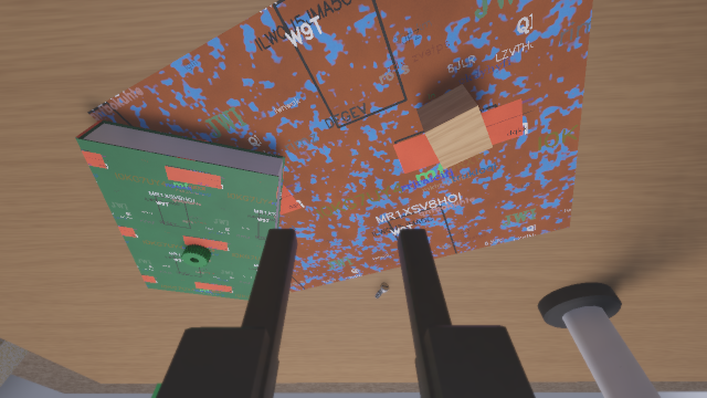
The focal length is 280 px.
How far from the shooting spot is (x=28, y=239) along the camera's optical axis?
1.014 feet

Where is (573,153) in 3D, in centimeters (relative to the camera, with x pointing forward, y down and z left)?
(22.7, -3.7, -17.7)

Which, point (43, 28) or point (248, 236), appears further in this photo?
point (248, 236)

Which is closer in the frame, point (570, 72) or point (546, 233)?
point (570, 72)

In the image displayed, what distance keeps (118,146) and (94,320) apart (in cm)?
41.4

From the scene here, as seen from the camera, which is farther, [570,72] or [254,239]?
[254,239]

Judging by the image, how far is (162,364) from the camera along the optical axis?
579 millimetres

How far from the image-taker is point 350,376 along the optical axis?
2.036 ft

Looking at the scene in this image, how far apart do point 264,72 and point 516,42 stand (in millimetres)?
160

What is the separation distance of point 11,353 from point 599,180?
2565mm

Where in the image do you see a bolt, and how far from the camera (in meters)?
(383, 287), 0.354 meters

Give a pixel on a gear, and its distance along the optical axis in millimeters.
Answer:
(196, 255), 264 millimeters

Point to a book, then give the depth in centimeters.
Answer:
(187, 205), 23.3 centimeters

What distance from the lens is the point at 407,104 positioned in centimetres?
20.1

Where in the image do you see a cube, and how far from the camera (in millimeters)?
[454,126], 175 millimeters

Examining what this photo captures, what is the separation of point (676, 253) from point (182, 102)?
0.510m

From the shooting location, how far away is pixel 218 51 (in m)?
0.179

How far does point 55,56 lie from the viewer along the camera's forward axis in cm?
18.2

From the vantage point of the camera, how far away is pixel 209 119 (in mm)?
211

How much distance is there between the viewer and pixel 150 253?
0.916 ft

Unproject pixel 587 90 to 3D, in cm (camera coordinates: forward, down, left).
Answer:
(19.3, -7.4, -15.9)
